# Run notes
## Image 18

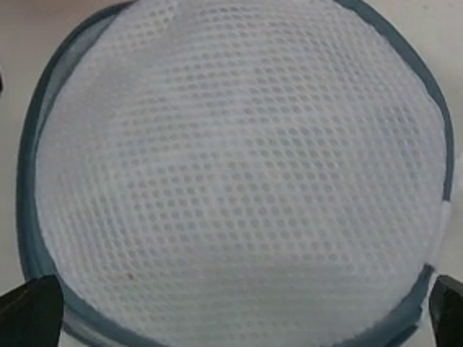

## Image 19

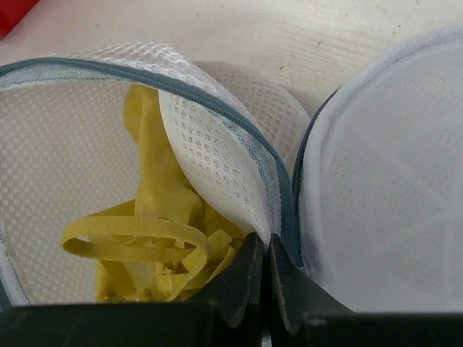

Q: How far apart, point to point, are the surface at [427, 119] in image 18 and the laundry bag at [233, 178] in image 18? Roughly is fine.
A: 7cm
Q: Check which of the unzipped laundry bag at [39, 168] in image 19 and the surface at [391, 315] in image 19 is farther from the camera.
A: the unzipped laundry bag at [39, 168] in image 19
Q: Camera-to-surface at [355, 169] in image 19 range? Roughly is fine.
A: 19cm
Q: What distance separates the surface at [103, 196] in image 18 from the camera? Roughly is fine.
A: 23cm
